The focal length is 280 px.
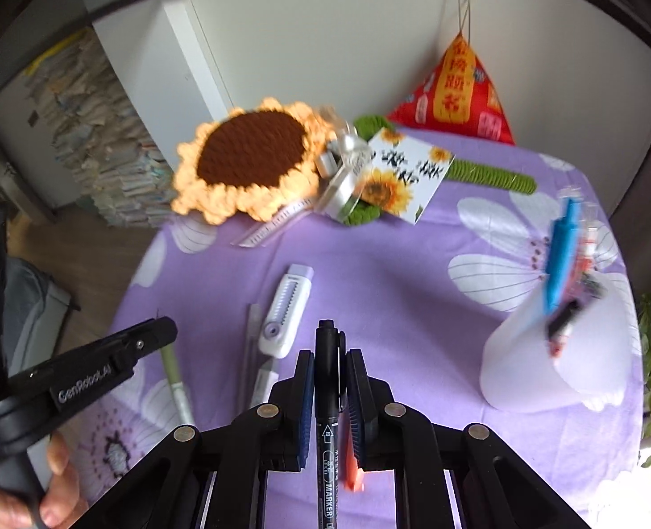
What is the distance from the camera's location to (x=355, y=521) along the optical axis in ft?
0.398

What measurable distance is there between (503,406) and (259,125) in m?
0.328

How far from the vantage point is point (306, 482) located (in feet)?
0.468

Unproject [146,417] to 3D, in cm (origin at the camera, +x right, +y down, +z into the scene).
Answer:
(-16.4, 13.4, 18.1)

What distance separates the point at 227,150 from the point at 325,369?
0.784ft

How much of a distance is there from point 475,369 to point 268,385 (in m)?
0.150

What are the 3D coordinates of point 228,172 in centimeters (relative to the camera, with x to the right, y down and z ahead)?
(-9.7, -9.3, 25.4)

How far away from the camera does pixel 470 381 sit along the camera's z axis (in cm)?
16.4

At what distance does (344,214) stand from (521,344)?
17.0 centimetres

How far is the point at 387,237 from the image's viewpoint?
243 mm

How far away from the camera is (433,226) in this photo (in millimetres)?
243

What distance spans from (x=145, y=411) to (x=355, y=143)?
308 mm

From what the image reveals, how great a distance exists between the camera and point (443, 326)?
0.191 m

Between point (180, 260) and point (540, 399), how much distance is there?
340 millimetres

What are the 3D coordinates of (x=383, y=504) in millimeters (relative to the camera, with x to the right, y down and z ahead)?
(38, 156, 126)

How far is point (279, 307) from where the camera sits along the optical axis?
0.209 m

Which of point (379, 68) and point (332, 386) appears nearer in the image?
point (332, 386)

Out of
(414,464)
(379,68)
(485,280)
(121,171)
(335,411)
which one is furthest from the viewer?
(121,171)

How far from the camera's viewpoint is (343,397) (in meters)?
0.105

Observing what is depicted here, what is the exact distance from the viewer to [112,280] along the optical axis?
3.454 ft

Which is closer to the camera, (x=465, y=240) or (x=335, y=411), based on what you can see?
(x=335, y=411)

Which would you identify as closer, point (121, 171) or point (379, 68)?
point (379, 68)

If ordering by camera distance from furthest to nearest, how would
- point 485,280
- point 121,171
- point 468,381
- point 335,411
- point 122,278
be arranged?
point 122,278
point 121,171
point 485,280
point 468,381
point 335,411
